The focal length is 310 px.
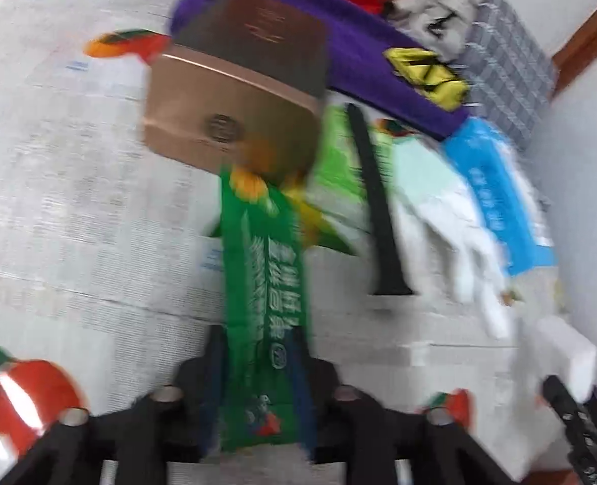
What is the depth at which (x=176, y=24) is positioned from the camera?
6.97 inches

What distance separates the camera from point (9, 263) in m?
0.090

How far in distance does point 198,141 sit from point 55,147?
0.079 meters

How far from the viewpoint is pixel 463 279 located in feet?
0.630

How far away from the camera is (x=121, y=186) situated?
0.427 ft

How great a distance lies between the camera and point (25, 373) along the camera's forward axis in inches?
3.06

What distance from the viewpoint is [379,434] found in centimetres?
6.2

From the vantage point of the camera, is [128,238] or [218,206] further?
[218,206]

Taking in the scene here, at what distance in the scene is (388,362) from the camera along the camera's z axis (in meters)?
0.161

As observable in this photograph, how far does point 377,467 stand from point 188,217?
0.128m

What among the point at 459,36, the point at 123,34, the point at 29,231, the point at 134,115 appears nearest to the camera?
the point at 29,231

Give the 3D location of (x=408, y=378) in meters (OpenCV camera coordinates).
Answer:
(0.067, 0.078, 0.164)

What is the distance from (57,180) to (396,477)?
0.171 metres

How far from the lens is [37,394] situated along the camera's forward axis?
0.077 metres

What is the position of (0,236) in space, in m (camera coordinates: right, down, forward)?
(-0.131, -0.005, 0.091)

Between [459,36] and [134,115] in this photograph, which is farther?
[459,36]

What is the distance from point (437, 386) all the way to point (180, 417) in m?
0.168

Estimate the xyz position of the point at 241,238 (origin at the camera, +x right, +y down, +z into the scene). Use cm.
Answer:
(-2.3, -0.1, 12.3)

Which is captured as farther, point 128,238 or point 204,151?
point 204,151

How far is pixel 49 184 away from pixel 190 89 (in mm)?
83

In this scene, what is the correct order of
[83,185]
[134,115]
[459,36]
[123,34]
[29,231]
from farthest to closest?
1. [459,36]
2. [123,34]
3. [134,115]
4. [83,185]
5. [29,231]

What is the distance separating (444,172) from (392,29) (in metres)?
0.274

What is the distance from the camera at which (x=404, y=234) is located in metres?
0.211
